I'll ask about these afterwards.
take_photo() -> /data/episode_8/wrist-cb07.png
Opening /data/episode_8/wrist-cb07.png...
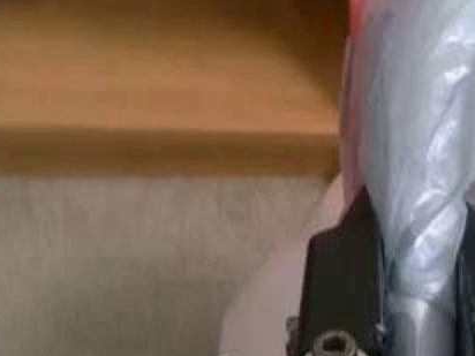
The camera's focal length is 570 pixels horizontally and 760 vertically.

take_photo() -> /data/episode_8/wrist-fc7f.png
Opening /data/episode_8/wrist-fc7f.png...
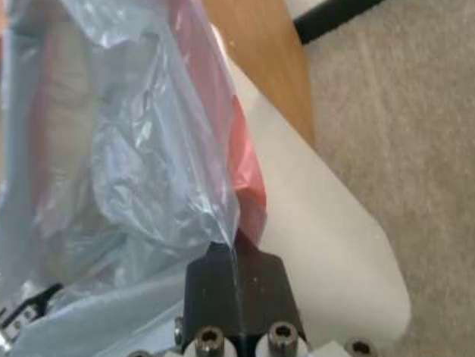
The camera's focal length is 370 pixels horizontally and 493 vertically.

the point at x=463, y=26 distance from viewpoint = 0.650 m.
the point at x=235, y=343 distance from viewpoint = 0.097 m.
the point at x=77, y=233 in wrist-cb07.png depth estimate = 0.466 m.
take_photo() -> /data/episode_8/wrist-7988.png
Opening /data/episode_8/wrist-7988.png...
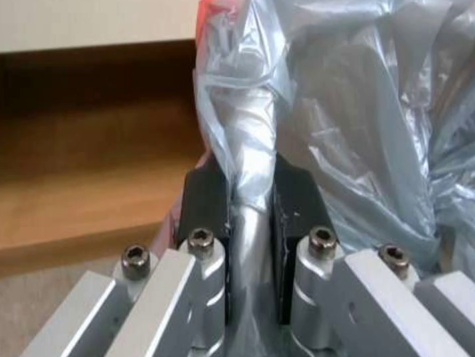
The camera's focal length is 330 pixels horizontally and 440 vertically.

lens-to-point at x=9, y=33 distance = 0.242 m.
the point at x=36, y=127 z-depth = 0.492 m.
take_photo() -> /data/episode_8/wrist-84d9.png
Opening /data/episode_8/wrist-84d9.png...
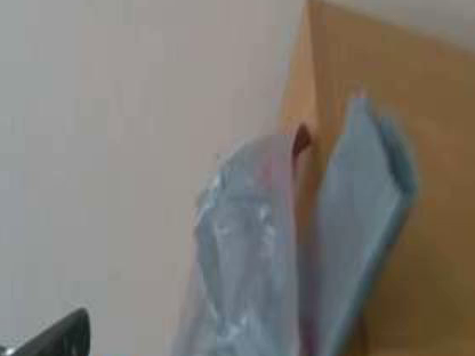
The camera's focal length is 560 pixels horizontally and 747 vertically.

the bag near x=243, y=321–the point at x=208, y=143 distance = 0.330 m.
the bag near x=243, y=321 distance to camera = 0.232 m.
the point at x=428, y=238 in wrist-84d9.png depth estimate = 0.276 m.
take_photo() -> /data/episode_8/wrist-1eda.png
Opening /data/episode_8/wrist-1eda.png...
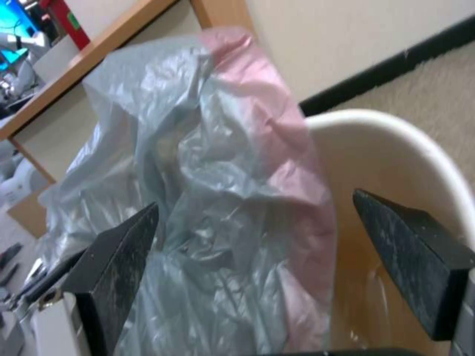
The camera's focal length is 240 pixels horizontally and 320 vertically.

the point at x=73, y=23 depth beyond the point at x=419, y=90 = 0.158 m.
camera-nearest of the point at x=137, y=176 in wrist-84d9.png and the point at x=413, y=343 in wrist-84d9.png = The point at x=413, y=343 in wrist-84d9.png.
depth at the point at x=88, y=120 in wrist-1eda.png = 0.377 m.
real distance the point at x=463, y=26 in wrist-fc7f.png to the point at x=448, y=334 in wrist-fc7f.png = 0.393 m.
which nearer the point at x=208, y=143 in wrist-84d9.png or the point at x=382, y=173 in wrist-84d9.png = The point at x=382, y=173 in wrist-84d9.png.
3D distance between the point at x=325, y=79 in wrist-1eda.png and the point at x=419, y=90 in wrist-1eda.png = 0.236 m.
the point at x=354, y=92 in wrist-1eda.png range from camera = 0.716 m.
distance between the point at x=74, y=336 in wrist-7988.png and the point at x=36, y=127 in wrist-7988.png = 0.517 m.
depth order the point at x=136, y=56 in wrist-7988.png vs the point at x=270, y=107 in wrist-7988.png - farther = The point at x=136, y=56 in wrist-7988.png.
